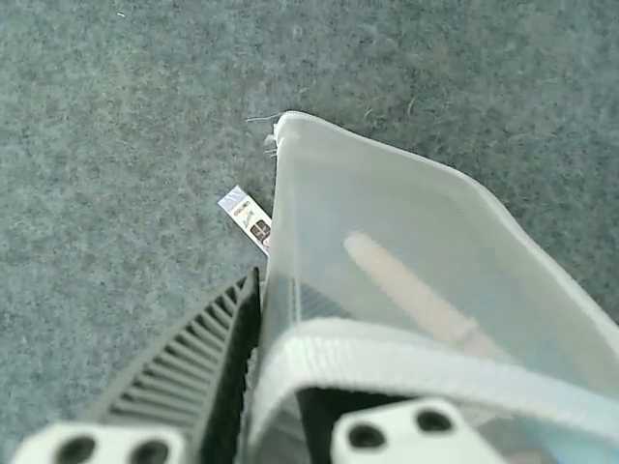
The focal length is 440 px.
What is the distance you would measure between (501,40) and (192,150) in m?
0.228

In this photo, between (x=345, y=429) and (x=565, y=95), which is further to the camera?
(x=565, y=95)

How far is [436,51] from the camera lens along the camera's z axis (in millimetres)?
302

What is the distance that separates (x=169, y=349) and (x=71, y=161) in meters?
0.215

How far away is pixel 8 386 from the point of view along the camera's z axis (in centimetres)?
25.2

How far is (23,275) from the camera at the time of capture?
0.257 meters

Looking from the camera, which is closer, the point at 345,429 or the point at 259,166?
the point at 345,429

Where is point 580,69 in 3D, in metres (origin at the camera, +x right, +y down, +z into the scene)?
(0.196, -0.120, 0.317)

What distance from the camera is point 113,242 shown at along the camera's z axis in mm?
264

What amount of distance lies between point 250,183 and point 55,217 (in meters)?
0.117

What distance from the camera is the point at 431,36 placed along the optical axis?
303 mm

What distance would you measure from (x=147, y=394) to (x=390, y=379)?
0.154ft

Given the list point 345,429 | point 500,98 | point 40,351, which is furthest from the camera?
point 500,98

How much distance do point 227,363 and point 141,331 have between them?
0.626ft

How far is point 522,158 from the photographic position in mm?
304

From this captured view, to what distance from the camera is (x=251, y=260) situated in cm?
27.3

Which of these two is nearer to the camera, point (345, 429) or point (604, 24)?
point (345, 429)

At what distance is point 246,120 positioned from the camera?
0.926 feet

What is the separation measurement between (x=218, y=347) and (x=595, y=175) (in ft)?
1.037

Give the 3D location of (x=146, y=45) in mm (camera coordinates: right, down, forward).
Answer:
(-104, -120, 280)

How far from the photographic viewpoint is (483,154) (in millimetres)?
300

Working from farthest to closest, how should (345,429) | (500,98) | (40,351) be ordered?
(500,98) > (40,351) > (345,429)

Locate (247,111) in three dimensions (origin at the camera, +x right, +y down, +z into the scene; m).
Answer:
(-0.041, -0.080, 0.283)
